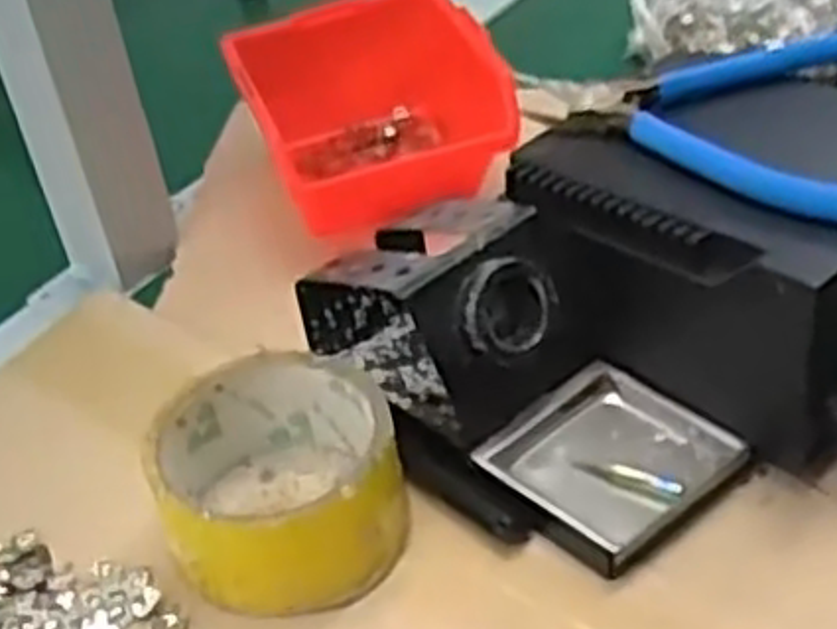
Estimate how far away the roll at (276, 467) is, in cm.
43.7
